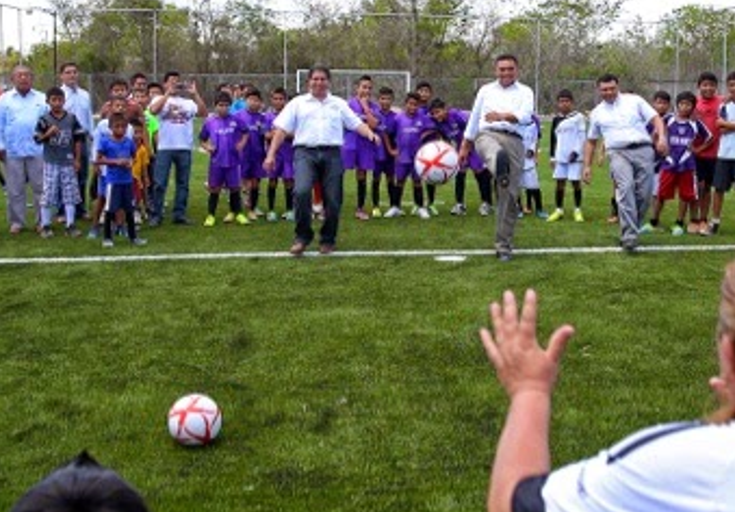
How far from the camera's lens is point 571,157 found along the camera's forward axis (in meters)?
14.2

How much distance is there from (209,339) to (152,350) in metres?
0.44

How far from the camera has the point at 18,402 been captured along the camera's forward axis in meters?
6.06

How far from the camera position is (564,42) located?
37.1 m

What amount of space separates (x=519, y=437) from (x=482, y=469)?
120 inches

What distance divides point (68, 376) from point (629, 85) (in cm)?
3055

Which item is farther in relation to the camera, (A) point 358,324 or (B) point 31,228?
(B) point 31,228

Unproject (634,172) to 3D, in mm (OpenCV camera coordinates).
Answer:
(2872, -899, 11125)

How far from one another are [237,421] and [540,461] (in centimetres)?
395

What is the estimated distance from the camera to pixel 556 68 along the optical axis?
35.1 meters

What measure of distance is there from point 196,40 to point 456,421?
35866 millimetres

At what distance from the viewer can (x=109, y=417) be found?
18.9ft

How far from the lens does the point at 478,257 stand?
10.9m

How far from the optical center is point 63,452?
17.2ft

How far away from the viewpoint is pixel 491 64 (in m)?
39.4

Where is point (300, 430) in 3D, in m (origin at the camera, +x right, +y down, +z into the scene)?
(-0.35, 0.91, 5.53)

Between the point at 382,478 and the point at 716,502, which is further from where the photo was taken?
the point at 382,478

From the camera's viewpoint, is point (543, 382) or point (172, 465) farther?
point (172, 465)

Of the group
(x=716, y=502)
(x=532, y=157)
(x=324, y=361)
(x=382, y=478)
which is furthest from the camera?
(x=532, y=157)

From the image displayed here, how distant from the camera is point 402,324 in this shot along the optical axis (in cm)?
782

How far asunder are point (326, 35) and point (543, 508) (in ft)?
123

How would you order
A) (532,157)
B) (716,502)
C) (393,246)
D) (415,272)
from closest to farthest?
(716,502) < (415,272) < (393,246) < (532,157)

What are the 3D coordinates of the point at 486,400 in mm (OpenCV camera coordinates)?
(683, 823, 5965)
